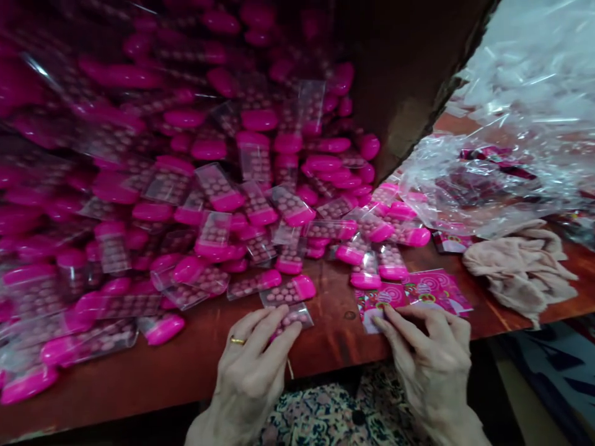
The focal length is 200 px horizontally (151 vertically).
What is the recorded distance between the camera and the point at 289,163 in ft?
0.790

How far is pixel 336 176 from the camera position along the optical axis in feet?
0.815

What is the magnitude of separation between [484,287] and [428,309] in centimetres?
12.0

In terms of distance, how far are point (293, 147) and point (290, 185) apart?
59mm

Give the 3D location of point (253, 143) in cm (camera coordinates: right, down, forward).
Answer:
(-5.3, -12.6, 23.2)

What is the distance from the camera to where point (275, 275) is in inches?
10.26

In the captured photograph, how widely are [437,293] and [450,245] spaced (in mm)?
94

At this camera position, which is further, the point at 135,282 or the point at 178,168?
the point at 135,282

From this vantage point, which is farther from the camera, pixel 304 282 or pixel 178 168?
pixel 304 282

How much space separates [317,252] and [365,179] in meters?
0.148

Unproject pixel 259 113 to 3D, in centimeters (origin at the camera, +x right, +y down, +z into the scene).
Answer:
(-4.2, -16.0, 21.4)

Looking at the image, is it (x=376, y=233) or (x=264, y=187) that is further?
(x=376, y=233)

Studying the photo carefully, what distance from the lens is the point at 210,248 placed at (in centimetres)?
22.2

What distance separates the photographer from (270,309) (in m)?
0.227

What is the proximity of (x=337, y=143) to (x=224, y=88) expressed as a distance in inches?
5.79

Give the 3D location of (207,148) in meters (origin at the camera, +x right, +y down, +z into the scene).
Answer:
(-0.100, -0.110, 0.217)

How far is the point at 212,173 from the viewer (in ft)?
0.729

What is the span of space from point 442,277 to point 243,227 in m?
0.287

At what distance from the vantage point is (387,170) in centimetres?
24.7

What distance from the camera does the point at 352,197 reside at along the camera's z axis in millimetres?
279

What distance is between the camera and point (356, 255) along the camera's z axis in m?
0.275
